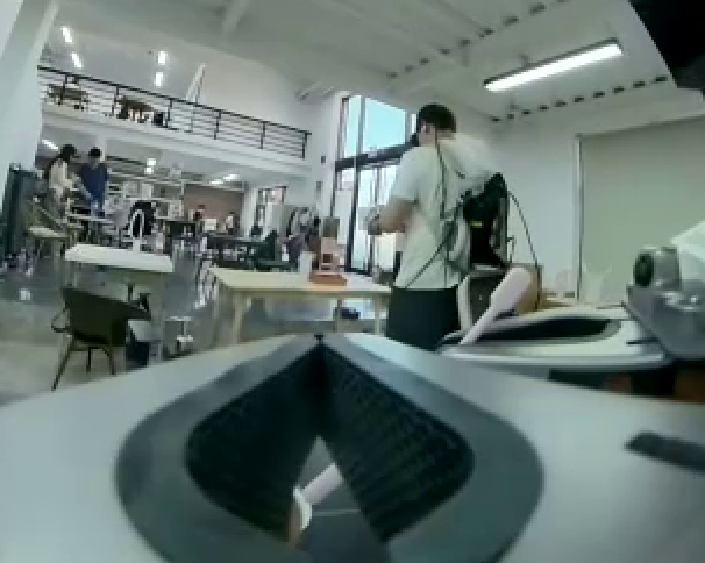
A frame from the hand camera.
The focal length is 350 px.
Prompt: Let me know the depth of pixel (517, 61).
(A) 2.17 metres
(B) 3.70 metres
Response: A

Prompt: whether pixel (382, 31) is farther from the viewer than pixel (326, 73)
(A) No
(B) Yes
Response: A

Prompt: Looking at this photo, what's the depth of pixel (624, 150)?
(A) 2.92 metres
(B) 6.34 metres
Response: A

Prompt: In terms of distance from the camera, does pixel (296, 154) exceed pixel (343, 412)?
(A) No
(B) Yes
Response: B

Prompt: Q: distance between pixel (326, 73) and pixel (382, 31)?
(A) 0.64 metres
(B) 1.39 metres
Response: A

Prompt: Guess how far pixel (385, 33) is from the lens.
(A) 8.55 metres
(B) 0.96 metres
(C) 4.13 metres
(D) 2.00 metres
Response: D

